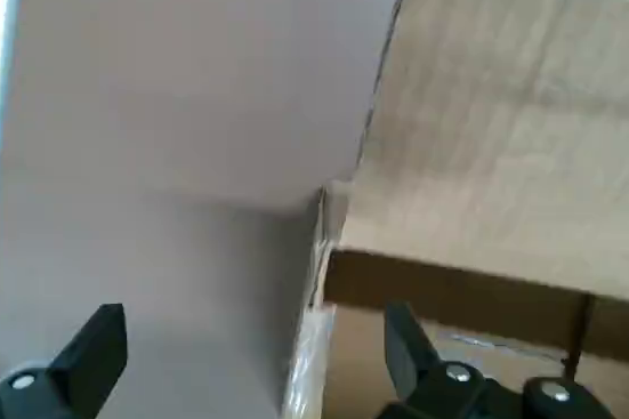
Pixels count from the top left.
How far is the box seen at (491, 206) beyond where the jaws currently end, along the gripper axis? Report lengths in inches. 0.4 in
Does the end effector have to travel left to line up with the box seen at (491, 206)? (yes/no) No
